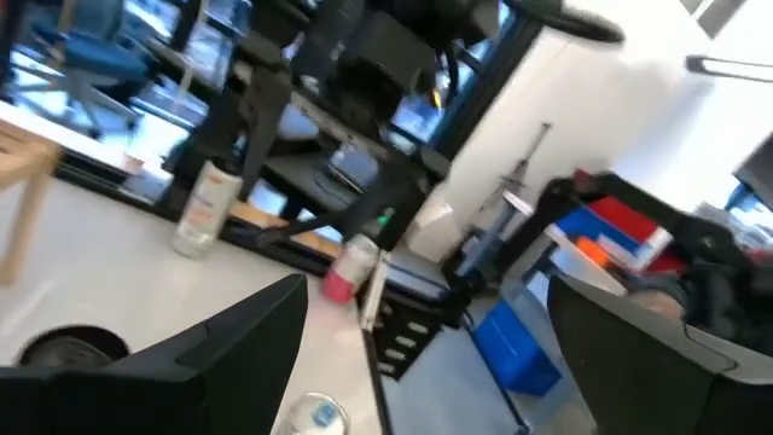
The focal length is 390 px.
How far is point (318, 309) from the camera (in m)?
0.678
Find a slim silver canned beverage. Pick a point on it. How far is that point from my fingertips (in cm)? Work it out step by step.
Where the fingertips would meet: at (426, 290), depth ≈ 11.0 cm
Slim silver canned beverage: at (219, 183), depth ≈ 56.5 cm
Forward = object depth - fingertip depth = 56.5 - 11.0 = 45.5 cm
Right of the fingertips ≈ -25.8 cm
Down from the fingertips ≈ -7.5 cm
Distance = √(forward² + right² + down²) = √(45.5² + (-25.8)² + (-7.5)²) = 52.8 cm
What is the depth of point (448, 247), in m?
4.104
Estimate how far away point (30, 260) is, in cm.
44.7
